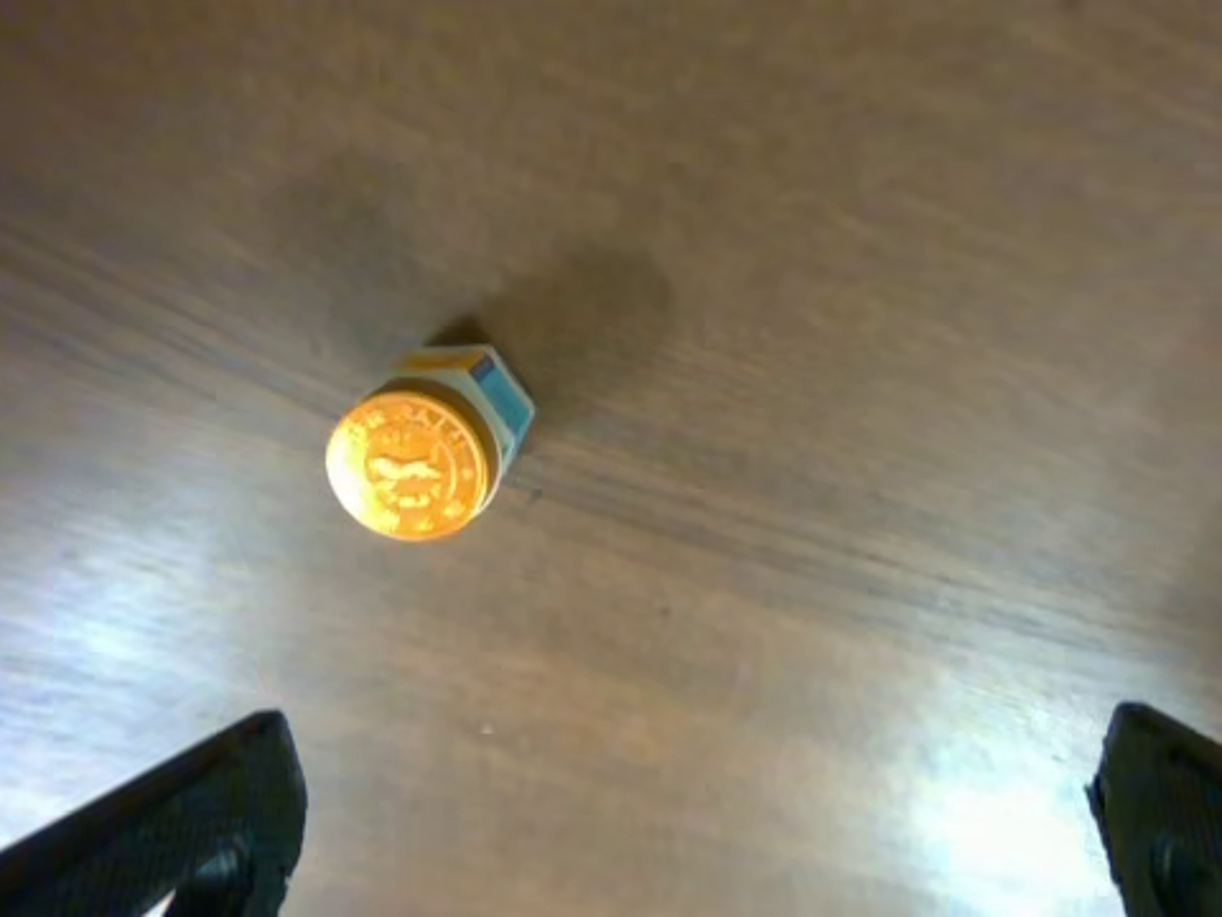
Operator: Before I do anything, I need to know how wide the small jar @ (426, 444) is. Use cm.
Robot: about 3.6 centimetres
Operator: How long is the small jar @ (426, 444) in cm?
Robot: about 5.6 centimetres
